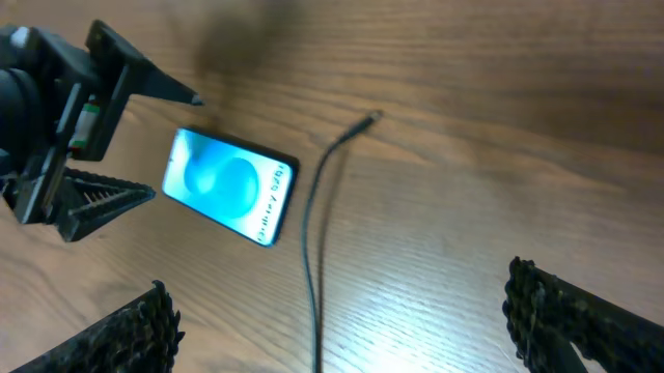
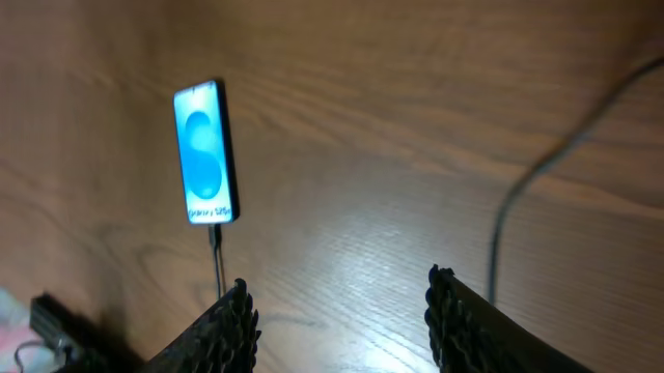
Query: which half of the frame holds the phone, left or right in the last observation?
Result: left
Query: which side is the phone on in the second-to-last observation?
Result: left
